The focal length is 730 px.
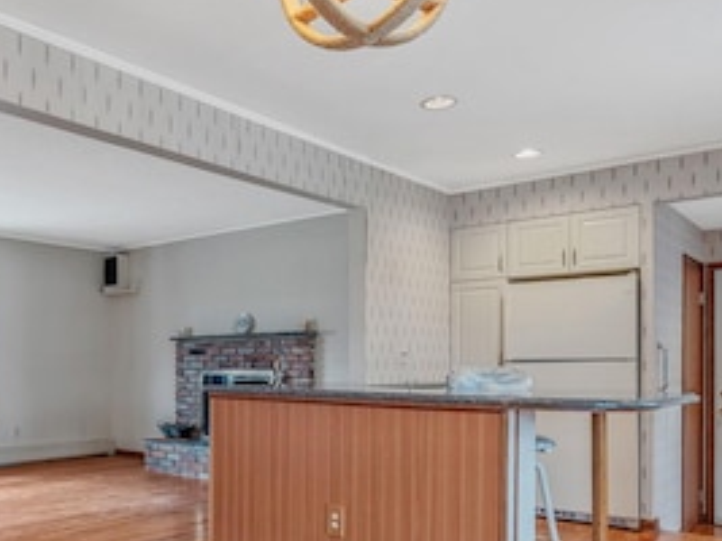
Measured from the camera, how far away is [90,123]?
329cm

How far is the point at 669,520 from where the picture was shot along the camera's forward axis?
5.84 metres

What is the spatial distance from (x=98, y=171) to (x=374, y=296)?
219 cm

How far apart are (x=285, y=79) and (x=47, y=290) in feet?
17.3

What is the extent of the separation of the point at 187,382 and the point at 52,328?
174cm

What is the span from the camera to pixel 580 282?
581 centimetres

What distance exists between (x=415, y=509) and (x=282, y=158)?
2.32 meters

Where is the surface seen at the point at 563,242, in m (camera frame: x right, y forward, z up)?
(1.40, 5.92, 0.17)

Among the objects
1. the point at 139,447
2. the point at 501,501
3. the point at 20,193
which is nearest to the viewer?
the point at 501,501

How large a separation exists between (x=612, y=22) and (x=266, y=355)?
463 cm

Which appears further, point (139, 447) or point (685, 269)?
point (139, 447)

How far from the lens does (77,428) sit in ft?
26.4

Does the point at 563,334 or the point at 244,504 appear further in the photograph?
the point at 563,334

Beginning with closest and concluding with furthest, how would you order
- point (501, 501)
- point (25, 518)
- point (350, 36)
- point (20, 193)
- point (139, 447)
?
point (350, 36)
point (501, 501)
point (25, 518)
point (20, 193)
point (139, 447)

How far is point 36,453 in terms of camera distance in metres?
7.52

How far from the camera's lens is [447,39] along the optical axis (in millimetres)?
3561

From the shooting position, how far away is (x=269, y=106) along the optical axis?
421cm

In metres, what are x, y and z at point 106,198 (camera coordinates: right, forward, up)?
(-2.16, 6.01, 0.61)

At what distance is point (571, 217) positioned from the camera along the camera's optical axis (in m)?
5.93

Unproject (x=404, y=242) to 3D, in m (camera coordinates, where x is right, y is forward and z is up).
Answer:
(0.27, 5.76, 0.19)

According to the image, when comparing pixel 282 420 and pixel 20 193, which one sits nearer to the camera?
pixel 282 420

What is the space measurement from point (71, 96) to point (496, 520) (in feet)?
8.29

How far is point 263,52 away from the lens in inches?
138
